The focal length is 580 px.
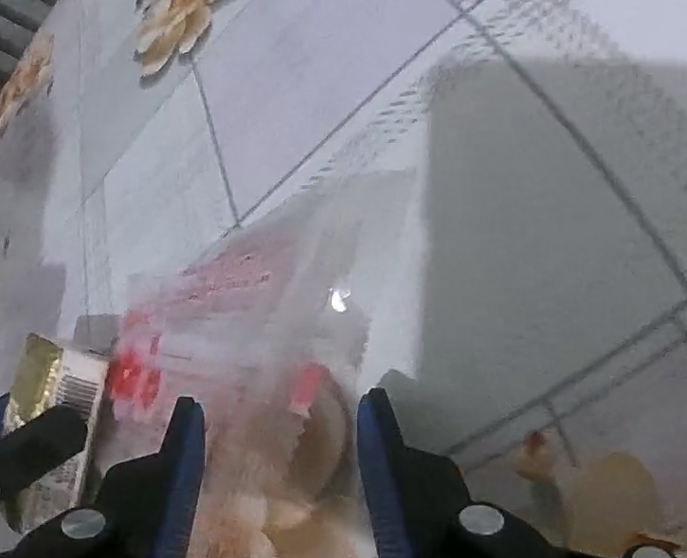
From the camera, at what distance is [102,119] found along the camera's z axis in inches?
12.03

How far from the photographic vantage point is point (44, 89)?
42.3 cm

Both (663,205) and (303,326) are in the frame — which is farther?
(303,326)

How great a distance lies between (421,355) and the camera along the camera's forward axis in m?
0.130

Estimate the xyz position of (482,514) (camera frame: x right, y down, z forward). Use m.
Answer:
(0.022, 0.035, 0.081)

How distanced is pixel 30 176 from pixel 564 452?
1.288 feet

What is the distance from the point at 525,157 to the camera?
12.9cm

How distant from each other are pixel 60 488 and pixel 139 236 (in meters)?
0.109

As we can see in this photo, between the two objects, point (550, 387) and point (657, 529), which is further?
point (550, 387)

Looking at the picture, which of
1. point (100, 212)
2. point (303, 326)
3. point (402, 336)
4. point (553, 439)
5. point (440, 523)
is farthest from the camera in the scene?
point (100, 212)

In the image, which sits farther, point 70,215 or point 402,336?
point 70,215

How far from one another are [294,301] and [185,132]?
113 mm

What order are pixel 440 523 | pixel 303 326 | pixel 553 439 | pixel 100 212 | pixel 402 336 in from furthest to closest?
pixel 100 212 → pixel 303 326 → pixel 402 336 → pixel 553 439 → pixel 440 523

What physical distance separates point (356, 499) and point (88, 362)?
11.9cm

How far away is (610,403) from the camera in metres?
0.101

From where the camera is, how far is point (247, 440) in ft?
0.510

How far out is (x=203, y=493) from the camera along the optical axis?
160mm

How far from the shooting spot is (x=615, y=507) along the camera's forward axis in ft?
0.306

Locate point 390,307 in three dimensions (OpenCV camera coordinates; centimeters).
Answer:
(1.1, 0.7, 14.1)

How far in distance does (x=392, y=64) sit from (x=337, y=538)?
131 millimetres

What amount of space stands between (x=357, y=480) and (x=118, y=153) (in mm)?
216

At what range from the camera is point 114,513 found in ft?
0.273

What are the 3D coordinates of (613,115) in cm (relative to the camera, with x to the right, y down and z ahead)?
(6.1, -3.6, 11.7)
